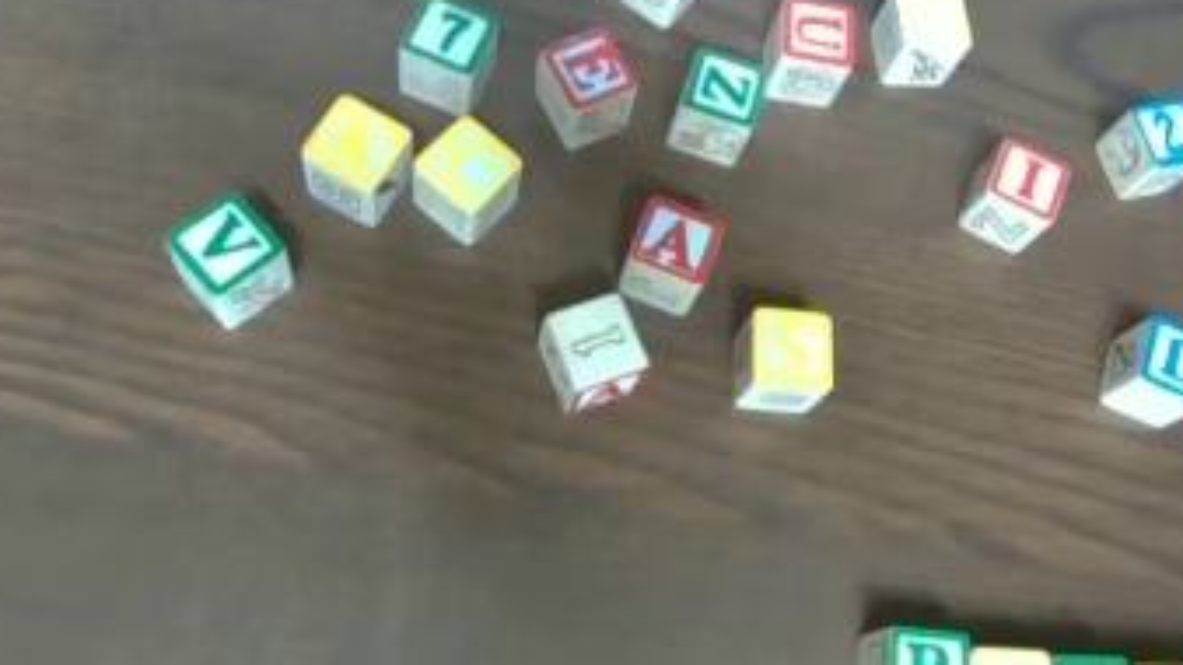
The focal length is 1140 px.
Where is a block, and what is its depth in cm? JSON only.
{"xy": [1160, 372], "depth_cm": 44.0}
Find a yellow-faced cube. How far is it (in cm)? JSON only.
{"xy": [467, 166], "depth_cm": 41.6}
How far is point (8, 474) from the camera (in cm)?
38.6
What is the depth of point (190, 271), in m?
0.387
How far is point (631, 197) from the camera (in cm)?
45.8
